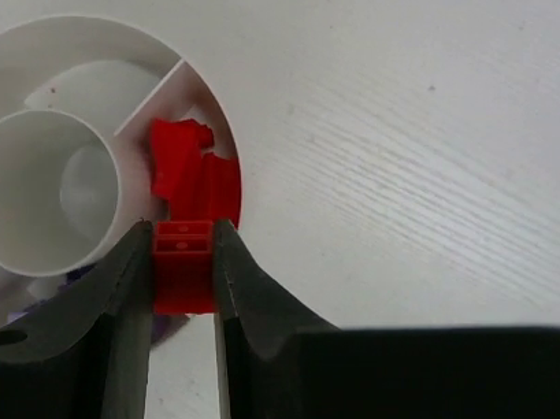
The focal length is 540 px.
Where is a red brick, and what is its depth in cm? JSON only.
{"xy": [181, 269], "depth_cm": 13.1}
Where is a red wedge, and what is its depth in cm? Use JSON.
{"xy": [214, 189], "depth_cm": 23.5}
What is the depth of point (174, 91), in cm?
22.8
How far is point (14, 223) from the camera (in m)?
0.220
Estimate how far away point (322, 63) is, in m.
0.304
